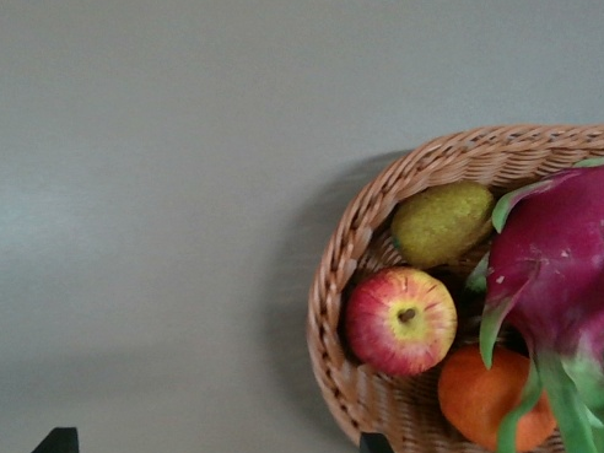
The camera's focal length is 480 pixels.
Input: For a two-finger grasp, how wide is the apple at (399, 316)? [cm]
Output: 6.7 centimetres
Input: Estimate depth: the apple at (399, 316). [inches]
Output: 12.0 inches
